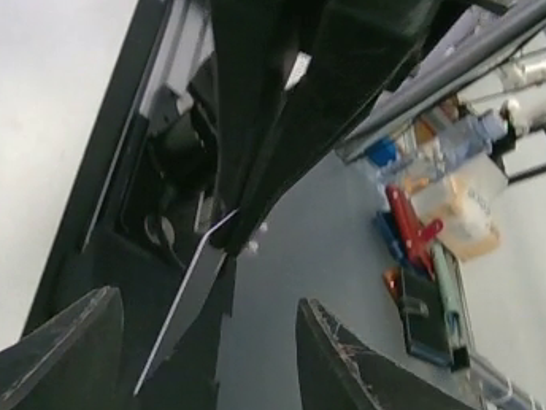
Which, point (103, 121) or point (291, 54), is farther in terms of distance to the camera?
point (103, 121)

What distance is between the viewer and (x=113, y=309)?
138 mm

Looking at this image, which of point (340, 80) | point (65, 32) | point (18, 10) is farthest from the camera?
point (65, 32)

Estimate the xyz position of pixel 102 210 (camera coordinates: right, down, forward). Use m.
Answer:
(-0.133, 0.004, 0.478)

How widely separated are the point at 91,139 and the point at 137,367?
0.644 feet

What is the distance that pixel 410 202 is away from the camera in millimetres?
878

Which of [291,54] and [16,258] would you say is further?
[16,258]

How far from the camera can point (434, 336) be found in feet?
2.42

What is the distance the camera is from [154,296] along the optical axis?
1.552 feet

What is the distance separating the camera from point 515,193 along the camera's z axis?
9.600ft

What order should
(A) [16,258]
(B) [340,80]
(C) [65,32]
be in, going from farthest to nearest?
(C) [65,32]
(A) [16,258]
(B) [340,80]

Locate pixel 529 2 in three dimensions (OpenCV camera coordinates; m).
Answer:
(0.289, -0.228, 0.736)

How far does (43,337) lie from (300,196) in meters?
0.62

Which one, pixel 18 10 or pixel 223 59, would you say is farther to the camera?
pixel 18 10

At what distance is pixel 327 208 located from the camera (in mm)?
758

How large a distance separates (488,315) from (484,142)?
197.2 centimetres

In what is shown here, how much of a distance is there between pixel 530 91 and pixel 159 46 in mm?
1026

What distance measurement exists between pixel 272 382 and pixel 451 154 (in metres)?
0.48

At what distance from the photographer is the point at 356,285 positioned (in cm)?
71.7

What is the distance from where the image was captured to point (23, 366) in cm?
9.3

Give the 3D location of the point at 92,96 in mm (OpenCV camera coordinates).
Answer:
(-157, -94, 536)

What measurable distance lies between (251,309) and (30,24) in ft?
1.02

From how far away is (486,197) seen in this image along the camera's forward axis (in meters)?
0.98
